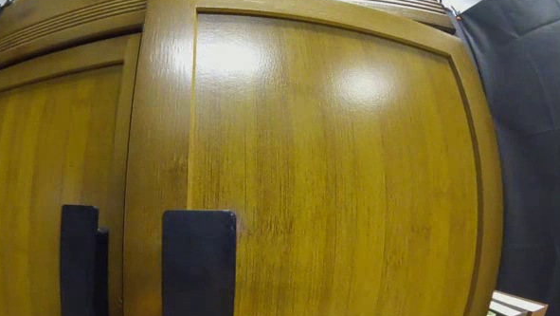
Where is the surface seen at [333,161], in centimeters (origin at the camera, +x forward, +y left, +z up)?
(17.8, -3.2, -0.2)

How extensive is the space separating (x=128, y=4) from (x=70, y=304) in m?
0.32

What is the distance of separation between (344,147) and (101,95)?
203 millimetres

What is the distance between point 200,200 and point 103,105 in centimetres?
14.8

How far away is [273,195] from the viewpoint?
16.6 centimetres

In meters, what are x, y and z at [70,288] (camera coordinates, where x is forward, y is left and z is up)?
(0.158, 0.144, -0.105)

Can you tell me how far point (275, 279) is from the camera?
0.16 metres

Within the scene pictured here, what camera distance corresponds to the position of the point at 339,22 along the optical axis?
200mm

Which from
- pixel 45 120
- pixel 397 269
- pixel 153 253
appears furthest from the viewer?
pixel 45 120

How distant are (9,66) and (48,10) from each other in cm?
9.6

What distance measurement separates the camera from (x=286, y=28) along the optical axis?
0.19 m

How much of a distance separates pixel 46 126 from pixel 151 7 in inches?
6.27

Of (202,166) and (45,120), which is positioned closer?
(202,166)

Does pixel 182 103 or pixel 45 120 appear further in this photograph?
pixel 45 120

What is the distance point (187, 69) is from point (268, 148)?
0.07 meters

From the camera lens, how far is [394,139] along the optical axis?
19.1cm

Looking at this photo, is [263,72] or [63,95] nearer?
[263,72]

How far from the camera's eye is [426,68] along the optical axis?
21.2cm

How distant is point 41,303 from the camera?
17.6cm

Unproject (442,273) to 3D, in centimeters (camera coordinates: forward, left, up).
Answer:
(17.8, -12.1, -8.3)

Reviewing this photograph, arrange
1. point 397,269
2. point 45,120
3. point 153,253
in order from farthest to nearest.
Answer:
point 45,120
point 397,269
point 153,253

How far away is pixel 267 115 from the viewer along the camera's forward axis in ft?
0.58

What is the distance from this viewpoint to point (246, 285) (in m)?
0.15
